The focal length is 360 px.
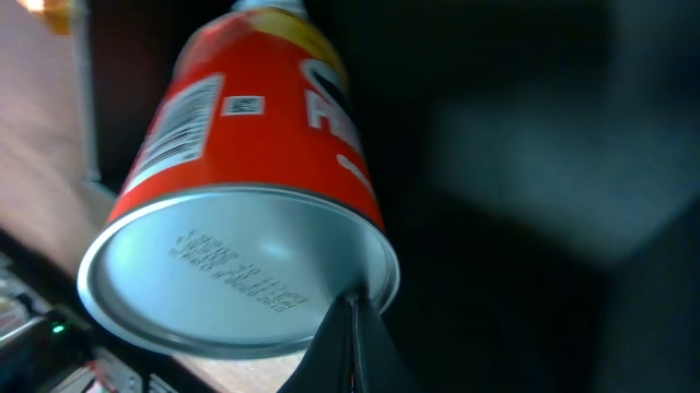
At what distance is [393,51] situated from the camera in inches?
5.71

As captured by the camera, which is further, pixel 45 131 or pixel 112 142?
pixel 45 131

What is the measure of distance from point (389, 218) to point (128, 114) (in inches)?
4.78

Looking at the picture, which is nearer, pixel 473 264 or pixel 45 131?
pixel 473 264

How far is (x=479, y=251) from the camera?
16.6 centimetres

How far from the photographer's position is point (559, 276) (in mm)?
155

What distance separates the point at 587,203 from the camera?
0.14 m

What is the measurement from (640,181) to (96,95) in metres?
0.19

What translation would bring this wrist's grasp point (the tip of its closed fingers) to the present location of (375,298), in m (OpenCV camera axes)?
(0.008, -0.005, 0.006)

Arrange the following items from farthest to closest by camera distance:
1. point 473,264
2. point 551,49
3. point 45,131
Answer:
point 45,131
point 473,264
point 551,49

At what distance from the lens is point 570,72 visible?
0.12 metres

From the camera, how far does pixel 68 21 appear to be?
20.1cm

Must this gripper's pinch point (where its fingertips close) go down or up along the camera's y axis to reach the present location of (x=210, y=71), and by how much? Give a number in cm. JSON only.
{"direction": "up", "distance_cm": 7.1}

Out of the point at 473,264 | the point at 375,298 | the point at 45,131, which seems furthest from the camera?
the point at 45,131

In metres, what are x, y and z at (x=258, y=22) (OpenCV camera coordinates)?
(-0.030, -0.058, 0.120)

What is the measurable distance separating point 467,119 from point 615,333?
0.313 feet

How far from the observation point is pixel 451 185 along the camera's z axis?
15.8 centimetres

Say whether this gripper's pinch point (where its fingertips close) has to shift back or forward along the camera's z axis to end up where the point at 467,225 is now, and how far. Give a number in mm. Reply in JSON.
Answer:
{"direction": "forward", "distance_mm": 68}

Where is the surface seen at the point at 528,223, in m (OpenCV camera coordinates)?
(0.078, 0.012, 0.151)

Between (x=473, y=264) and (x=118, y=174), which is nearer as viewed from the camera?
(x=118, y=174)

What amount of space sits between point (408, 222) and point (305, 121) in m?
0.10

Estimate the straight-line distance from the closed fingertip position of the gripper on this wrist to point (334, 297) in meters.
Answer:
0.008

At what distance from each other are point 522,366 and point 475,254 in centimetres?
4.9

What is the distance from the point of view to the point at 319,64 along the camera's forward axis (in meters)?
0.12

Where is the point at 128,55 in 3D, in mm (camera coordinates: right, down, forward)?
(-76, -49, 122)

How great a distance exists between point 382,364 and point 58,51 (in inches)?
11.47

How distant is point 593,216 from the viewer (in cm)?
13.9
